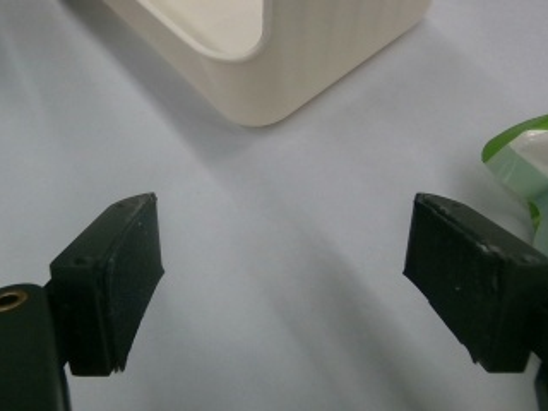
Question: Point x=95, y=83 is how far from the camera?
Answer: 0.208 metres.

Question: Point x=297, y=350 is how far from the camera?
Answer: 0.130 metres.

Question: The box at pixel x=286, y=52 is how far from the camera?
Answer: 0.136 metres.

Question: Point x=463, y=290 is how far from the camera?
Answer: 0.078 metres.

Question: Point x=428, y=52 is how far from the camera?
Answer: 0.193 metres.

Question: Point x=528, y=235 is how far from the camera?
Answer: 0.142 metres.

